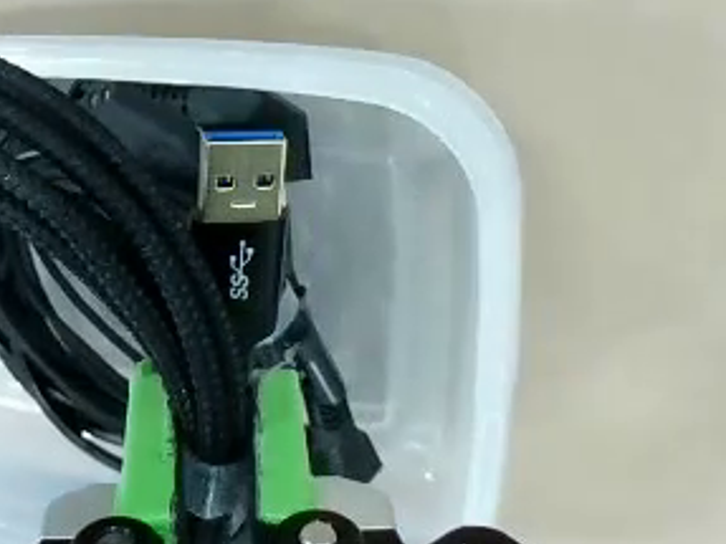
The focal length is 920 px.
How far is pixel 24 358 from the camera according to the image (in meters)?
0.35

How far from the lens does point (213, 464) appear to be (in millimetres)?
139

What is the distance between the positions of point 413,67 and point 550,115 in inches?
4.29

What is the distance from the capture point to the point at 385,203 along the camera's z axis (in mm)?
348

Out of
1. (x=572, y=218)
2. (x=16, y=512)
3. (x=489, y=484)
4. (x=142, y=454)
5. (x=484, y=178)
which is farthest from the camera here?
(x=16, y=512)

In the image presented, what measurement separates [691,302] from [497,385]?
133mm

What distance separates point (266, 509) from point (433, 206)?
0.783 feet

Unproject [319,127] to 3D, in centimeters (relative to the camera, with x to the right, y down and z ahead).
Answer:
(-1.6, -5.4, 34.3)

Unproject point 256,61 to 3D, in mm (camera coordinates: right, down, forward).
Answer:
(-26, -53, 227)

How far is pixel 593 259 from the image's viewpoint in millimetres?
339

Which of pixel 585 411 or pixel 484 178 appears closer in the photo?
pixel 484 178

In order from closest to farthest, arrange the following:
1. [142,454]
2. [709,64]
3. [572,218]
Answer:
1. [142,454]
2. [709,64]
3. [572,218]

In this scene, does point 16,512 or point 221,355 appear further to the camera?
point 16,512

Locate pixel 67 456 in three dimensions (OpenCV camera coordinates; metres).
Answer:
(-0.134, 0.087, 0.402)

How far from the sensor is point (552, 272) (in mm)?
344

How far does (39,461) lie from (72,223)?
1.015ft

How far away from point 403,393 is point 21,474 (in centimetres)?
17.4

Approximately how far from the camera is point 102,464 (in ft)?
1.30

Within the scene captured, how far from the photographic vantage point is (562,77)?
1.040ft

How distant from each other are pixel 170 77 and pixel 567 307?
0.608 ft

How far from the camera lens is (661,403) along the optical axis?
0.35 metres

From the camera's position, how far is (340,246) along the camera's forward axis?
1.177 ft

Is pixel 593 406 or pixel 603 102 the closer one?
pixel 603 102
